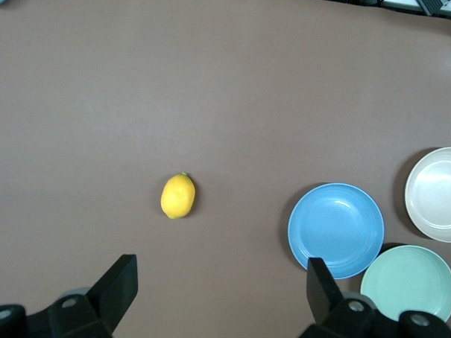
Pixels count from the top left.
Aligning the TCP with the lemon located at (177, 196) requires a shift to the left.
Moving straight along its axis, the tool tip reaches the level of the lemon located at (177, 196) after 40 cm.
